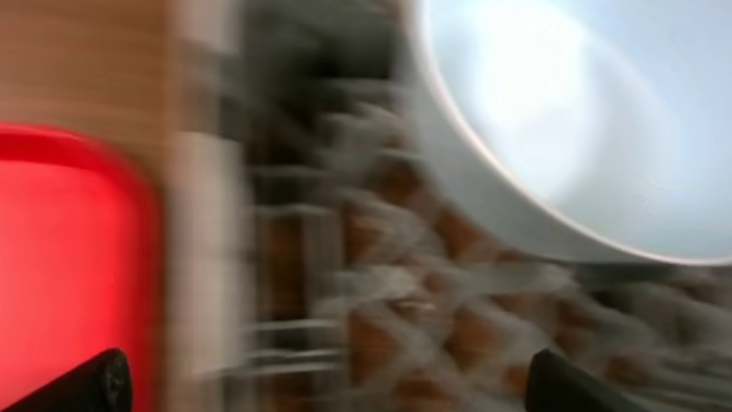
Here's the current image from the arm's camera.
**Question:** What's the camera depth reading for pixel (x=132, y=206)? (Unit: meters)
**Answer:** Approximately 0.217 m.

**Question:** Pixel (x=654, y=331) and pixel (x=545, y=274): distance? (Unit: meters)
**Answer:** They're about 0.066 m apart.

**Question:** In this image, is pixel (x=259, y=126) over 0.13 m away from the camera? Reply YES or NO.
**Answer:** YES.

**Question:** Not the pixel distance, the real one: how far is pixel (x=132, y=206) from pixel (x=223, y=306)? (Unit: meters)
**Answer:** Just about 0.063 m.

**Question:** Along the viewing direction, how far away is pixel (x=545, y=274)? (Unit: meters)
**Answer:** The camera is 0.254 m from pixel (x=545, y=274).

